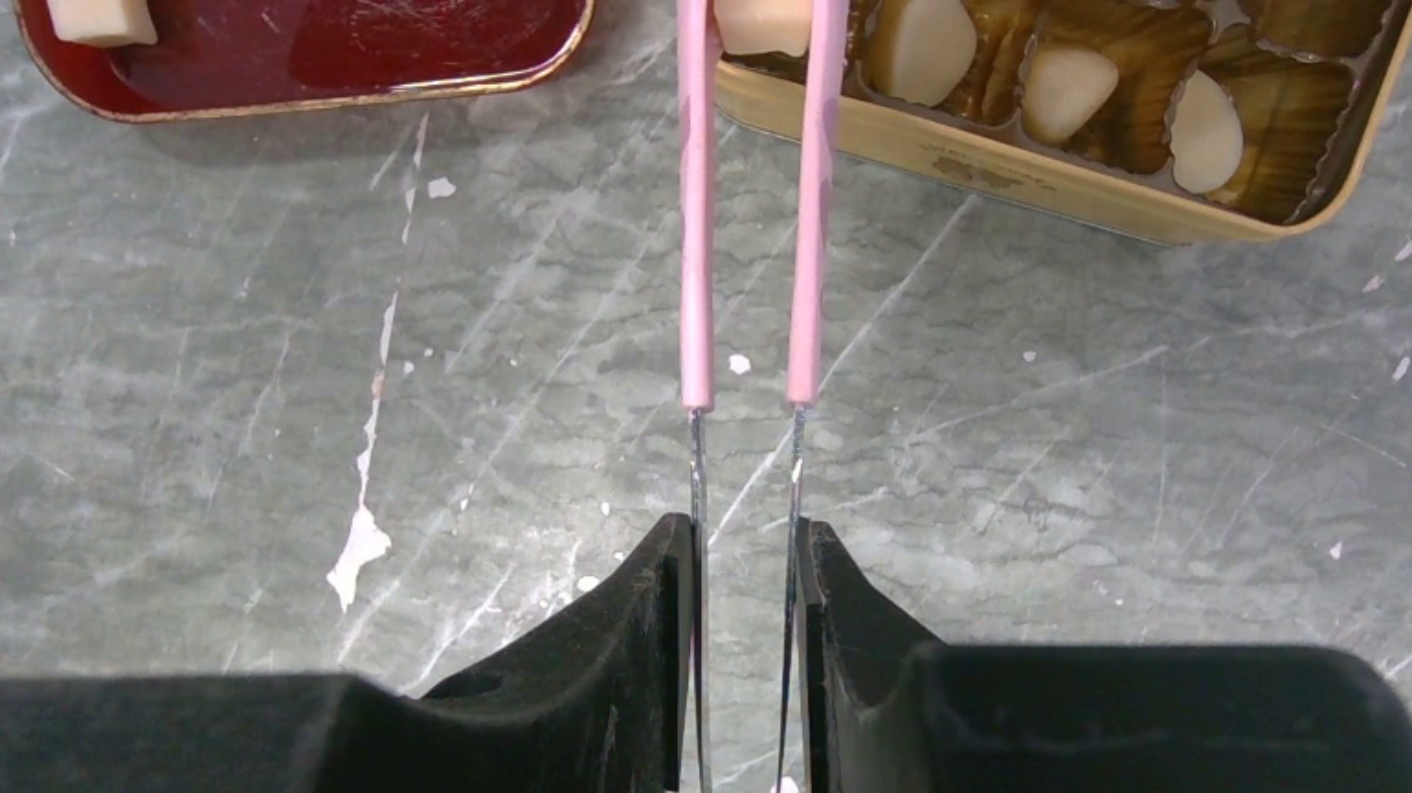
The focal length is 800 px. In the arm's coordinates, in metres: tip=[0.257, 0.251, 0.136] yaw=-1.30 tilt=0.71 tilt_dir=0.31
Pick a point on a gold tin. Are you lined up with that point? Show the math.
Gold tin: pixel (1304, 55)
Spot straight below the gripper: (780, 432)
Error right in the picture ≈ 0.141 m
Error up in the picture ≈ 0.107 m
Picture right, in the arm's axes = (cos(yaw), sin(yaw)) = (cos(-1.30), sin(-1.30)) = (0.267, -0.964)
Picture up, in the arm's axes = (-sin(yaw), cos(yaw)) = (0.964, 0.267)
Move = error right * picture right + error up * picture up = 0.141 * (0.267, -0.964) + 0.107 * (0.964, 0.267) = (0.141, -0.107) m
New position = tip + move = (0.257, 0.251) + (0.141, -0.107) = (0.398, 0.144) m
Distance to move = sqrt(0.141^2 + (-0.107)^2) = 0.177 m
Lined up (within 0.02 m)? 0.177 >= 0.02, so no
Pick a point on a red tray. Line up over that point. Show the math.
Red tray: pixel (250, 55)
Spot straight below the gripper: (780, 432)
Error right in the picture ≈ -0.165 m
Error up in the picture ≈ 0.122 m
Picture right, in the arm's axes = (cos(yaw), sin(yaw)) = (cos(-1.30), sin(-1.30)) = (0.267, -0.964)
Picture up, in the arm's axes = (-sin(yaw), cos(yaw)) = (0.964, 0.267)
Move = error right * picture right + error up * picture up = -0.165 * (0.267, -0.964) + 0.122 * (0.964, 0.267) = (0.074, 0.192) m
New position = tip + move = (0.257, 0.251) + (0.074, 0.192) = (0.331, 0.443) m
Distance to move = sqrt(0.074^2 + 0.192^2) = 0.206 m
Lined up before moving (within 0.02 m)? 0.206 >= 0.02, so no
